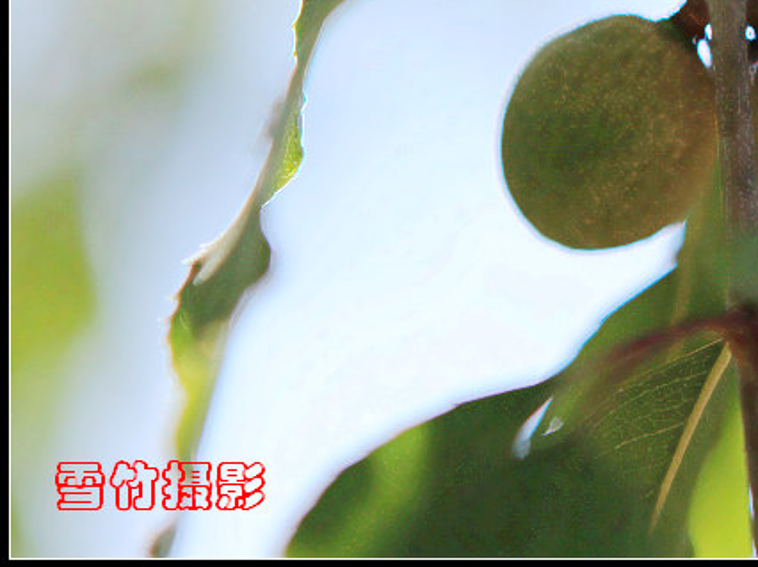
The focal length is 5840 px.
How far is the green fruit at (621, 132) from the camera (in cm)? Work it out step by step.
Opposite edges: (608, 17), (608, 250)
Actual size ≈ 2.8 cm
Apparent size = 250 − 17 = 233 px
Depth = focal length × actual size / apparent size = 5840 × 2.8 / 233 = 70.2 cm
